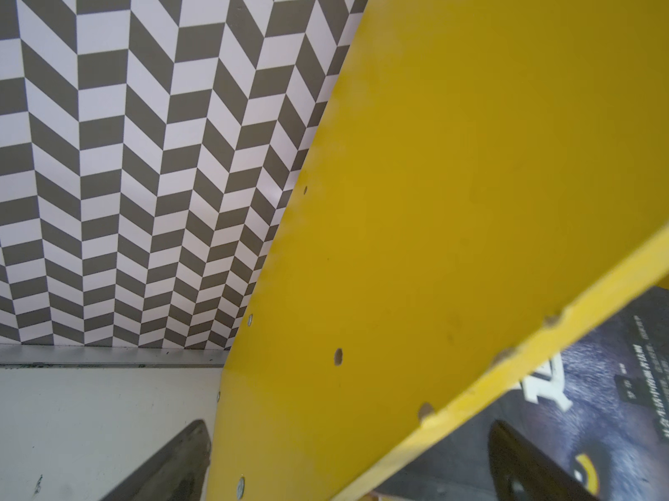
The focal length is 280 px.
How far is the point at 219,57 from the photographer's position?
8.08 inches

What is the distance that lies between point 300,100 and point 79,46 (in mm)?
144

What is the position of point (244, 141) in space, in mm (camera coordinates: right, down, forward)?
(-76, -86, 244)

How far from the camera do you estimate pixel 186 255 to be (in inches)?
11.52

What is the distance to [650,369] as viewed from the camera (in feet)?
0.475

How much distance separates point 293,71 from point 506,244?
222mm

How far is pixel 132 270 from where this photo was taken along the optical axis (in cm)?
28.3

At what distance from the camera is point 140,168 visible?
23.0 centimetres

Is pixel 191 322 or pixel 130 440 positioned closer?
pixel 130 440

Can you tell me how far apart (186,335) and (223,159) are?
230 millimetres

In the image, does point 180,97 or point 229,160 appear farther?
point 229,160

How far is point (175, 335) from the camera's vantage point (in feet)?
1.150

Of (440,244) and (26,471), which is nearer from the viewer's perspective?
(440,244)

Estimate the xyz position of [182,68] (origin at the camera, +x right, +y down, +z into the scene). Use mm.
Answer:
(-106, -119, 202)

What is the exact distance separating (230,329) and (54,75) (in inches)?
11.18

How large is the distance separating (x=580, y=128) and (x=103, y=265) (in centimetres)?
34.7

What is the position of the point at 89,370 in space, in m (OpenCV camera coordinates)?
(-0.263, 0.121, 0.293)

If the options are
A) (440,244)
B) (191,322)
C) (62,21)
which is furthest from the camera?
(191,322)

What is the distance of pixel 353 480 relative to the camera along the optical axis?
0.080 m

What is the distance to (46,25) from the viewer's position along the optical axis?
0.171 metres

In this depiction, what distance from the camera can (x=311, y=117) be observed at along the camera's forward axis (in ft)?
0.823

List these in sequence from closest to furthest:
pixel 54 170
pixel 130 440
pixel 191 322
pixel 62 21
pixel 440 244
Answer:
1. pixel 440 244
2. pixel 62 21
3. pixel 54 170
4. pixel 130 440
5. pixel 191 322
